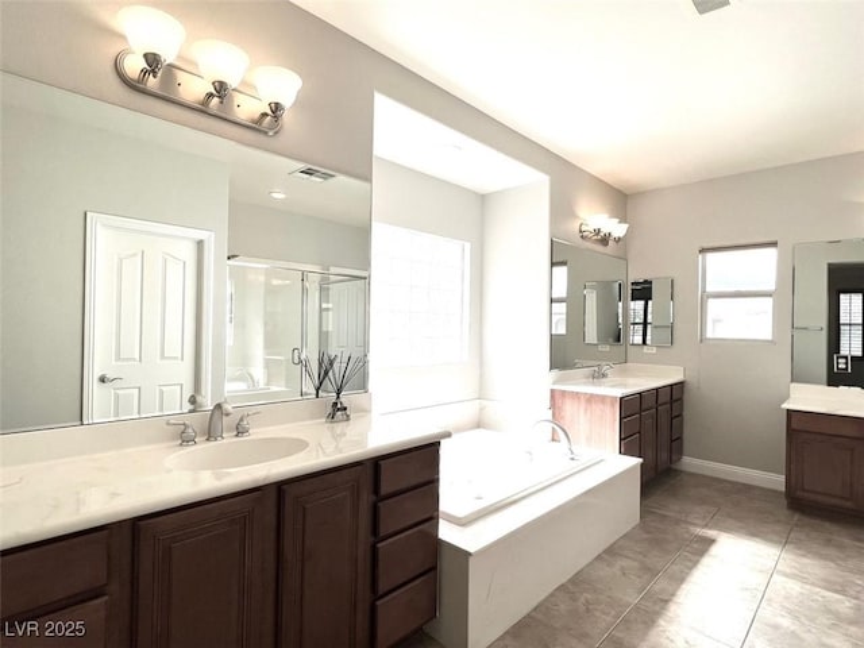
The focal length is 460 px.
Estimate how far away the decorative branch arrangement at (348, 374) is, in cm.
224.6
